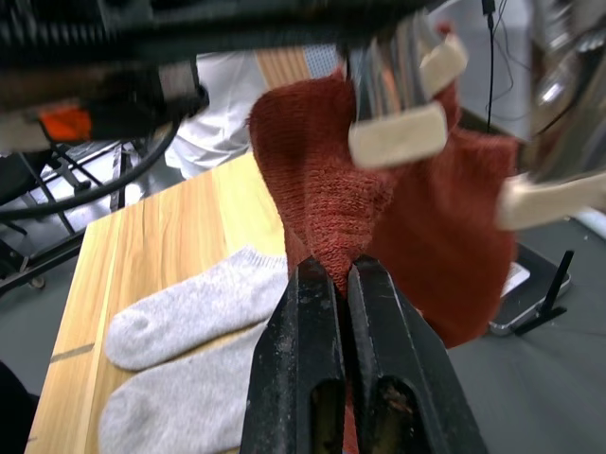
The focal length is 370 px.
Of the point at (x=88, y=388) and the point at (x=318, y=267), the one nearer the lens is the point at (x=318, y=267).
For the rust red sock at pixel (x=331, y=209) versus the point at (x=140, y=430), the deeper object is the point at (x=140, y=430).
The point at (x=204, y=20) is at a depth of 6.9 cm.
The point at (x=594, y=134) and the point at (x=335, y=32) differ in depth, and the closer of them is the point at (x=335, y=32).
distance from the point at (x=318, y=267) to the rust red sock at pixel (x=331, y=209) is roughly 1.6 cm
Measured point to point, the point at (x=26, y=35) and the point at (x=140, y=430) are 27.6 cm apart.
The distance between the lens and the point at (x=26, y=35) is 7.2 cm.
